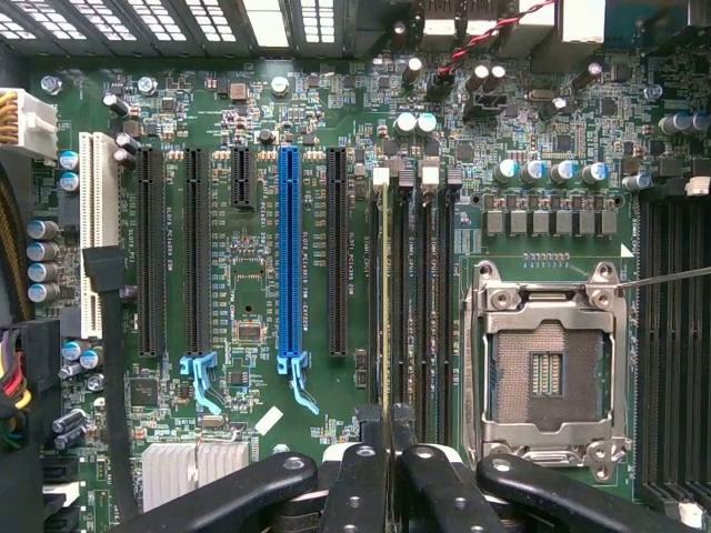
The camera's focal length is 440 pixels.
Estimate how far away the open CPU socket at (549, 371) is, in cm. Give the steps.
Actual size ≈ 7.7 cm
Endpoints: (462, 370), (625, 372)
Size in pixels = √((625 - 462)² + (372 - 370)²) = 163 px
Distance from the camera = focal length × actual size / size in pixels = 440 × 7.7 / 163 = 20.8 cm
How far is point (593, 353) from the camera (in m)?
0.20
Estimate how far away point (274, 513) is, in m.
0.09
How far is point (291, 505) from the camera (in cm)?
9.2
